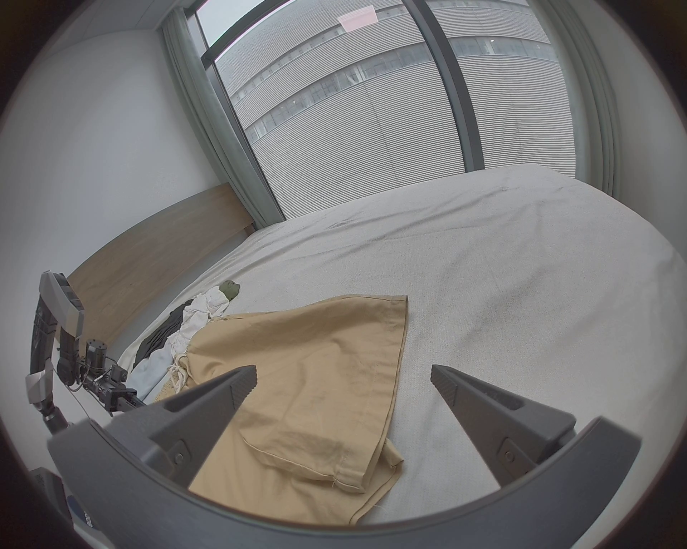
Prompt: depth from camera for the spot at column 505, row 223
I need it in inches.
Response: 12.5 inches

Prompt: Judging from the image, how far is the spot at column 274, row 219 from the spot at column 391, row 233? I need it in inches.
Response: 45.3 inches

Prompt: Determine whether the spot at column 478, row 198 is positioned at a distance of less than 30 inches from the camera.
Response: yes

